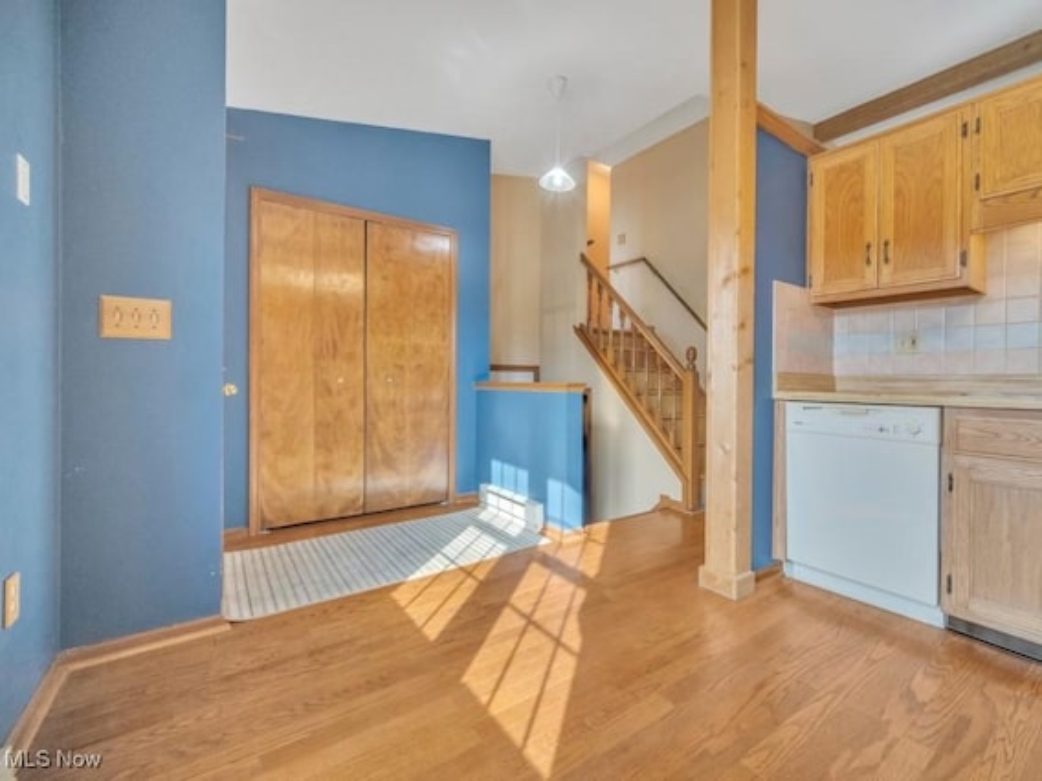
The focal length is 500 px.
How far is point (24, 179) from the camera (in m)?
1.311
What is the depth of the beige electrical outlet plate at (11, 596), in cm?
123.1
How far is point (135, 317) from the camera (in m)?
1.692
